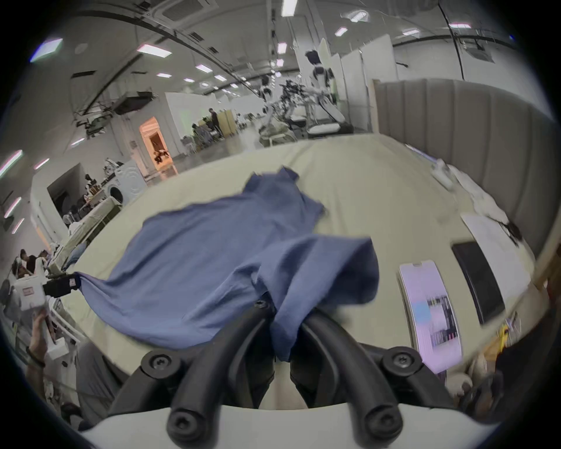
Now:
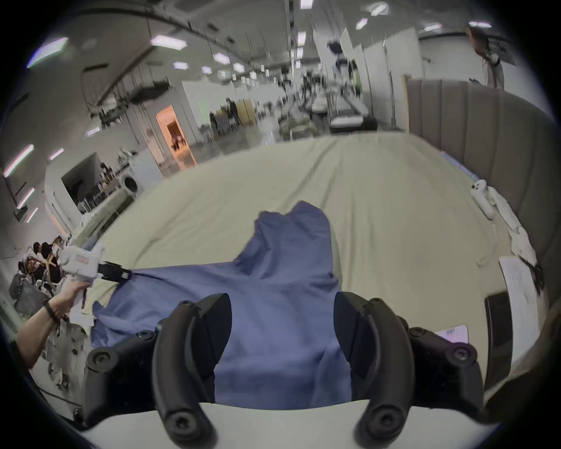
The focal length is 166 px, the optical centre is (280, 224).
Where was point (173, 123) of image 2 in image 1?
[156, 135]
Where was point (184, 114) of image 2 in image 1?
[167, 125]
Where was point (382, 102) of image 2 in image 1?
[358, 109]
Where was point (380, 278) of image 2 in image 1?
[346, 231]
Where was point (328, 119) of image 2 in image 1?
[306, 127]
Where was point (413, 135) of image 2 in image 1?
[381, 134]
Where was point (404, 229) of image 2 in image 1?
[366, 199]
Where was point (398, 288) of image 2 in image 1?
[363, 237]
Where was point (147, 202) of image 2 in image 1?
[138, 206]
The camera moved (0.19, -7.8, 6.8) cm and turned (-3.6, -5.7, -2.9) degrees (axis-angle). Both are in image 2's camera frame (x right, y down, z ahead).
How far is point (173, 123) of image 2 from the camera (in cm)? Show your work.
Match in image 1: (156, 135)
Lens distortion: too large to triangulate
Depth by eye ≈ 554.5 cm
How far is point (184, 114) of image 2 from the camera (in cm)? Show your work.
Match in image 1: (167, 125)
Lens distortion: too large to triangulate
Depth by eye ≈ 527.4 cm
